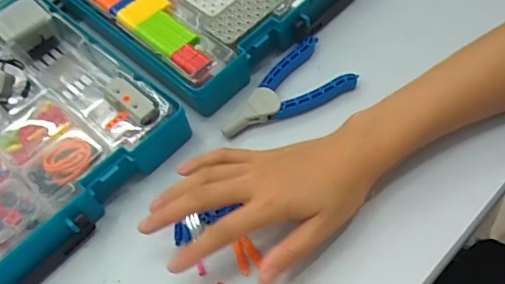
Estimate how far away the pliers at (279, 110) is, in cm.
43.2
